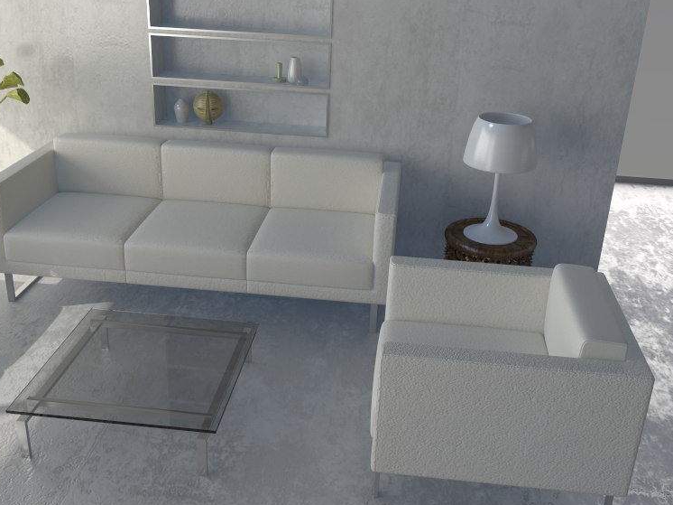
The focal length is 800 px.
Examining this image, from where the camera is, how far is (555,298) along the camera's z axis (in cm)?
277

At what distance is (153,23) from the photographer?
413 cm

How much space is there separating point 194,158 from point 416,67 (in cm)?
121

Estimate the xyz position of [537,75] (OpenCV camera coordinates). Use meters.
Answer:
(0.99, -0.87, 3.97)

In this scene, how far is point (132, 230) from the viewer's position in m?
3.77

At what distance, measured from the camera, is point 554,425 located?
2400 mm

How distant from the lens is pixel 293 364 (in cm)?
342

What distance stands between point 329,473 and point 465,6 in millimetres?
2340

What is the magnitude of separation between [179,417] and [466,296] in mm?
1129

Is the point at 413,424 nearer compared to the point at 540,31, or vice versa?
the point at 413,424

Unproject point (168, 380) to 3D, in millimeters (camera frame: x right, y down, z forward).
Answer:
(-616, 470, 2919)

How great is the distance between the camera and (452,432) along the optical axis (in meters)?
2.45

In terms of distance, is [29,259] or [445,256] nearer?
[29,259]

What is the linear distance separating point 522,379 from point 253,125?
8.18 ft

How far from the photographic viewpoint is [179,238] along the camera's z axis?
3670 mm

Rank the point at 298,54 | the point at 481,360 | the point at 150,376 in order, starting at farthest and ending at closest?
the point at 298,54 > the point at 150,376 > the point at 481,360

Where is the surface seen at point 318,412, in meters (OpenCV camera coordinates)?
(-0.07, 0.62, 3.10)

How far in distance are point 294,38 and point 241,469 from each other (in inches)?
87.4

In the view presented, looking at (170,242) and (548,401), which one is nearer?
(548,401)

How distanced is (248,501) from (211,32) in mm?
2429

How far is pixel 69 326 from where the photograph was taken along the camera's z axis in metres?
3.64

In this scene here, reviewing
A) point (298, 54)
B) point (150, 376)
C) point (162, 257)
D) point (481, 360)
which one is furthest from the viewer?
point (298, 54)

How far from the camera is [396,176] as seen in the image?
3.95 m
